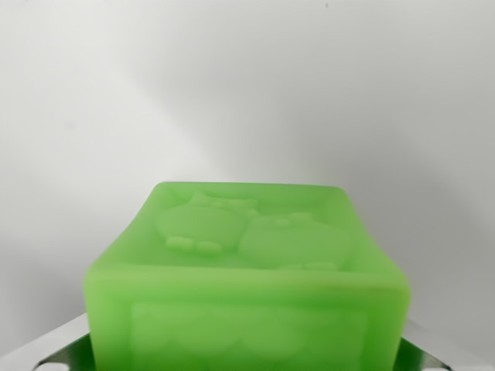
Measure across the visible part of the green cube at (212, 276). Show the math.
True size: about 5.5 cm
Opposite edges: (86, 276), (404, 276)
Size in pixels = 404 - 86 = 318 px
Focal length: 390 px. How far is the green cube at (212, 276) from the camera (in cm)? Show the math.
Distance = focal length * true size / size in pixels = 390 * 5.5 / 318 = 6.7 cm
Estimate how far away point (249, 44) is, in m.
0.102
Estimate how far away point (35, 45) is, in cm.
10.3
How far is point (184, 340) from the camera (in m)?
0.071
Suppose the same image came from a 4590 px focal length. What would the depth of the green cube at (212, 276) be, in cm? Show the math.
Distance = focal length * true size / size in pixels = 4590 * 5.5 / 318 = 79.4 cm
